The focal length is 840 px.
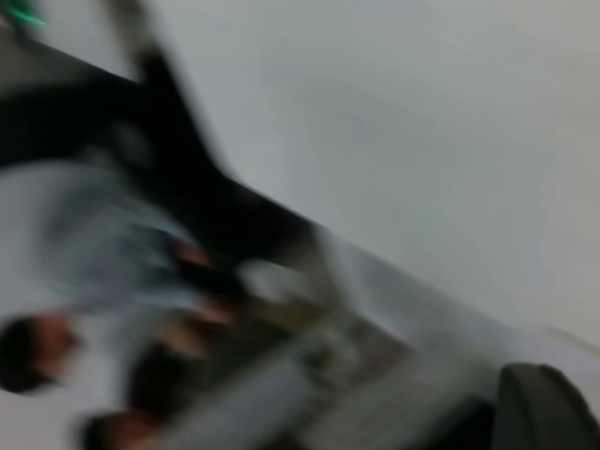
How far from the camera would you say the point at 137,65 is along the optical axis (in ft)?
3.668

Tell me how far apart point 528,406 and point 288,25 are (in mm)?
467

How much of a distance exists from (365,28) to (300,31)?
73 mm

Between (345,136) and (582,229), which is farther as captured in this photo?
(345,136)

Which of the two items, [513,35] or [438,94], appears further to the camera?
[438,94]

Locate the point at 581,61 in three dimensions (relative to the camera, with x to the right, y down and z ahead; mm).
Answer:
(118, -69, 360)

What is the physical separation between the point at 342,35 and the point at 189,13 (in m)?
0.212

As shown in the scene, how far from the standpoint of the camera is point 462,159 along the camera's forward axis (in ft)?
1.544

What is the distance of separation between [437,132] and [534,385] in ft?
1.211

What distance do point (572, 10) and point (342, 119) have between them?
0.226 metres

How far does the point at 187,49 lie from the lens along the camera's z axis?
711mm

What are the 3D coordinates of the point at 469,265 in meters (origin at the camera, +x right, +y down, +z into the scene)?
(0.104, 0.025, 0.527)

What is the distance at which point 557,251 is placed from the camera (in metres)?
0.447

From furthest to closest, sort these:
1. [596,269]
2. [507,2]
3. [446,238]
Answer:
[446,238] > [596,269] > [507,2]

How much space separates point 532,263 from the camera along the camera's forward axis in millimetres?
472

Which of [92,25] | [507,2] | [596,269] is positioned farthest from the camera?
[92,25]

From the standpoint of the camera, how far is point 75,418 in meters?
2.423

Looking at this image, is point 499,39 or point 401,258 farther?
point 401,258

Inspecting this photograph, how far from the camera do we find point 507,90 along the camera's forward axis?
0.408 meters

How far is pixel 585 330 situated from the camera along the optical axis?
46.5cm

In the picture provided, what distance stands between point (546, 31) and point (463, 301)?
0.232 meters

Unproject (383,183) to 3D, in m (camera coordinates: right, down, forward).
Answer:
(0.055, -0.028, 0.560)

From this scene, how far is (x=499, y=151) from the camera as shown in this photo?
44.0 cm
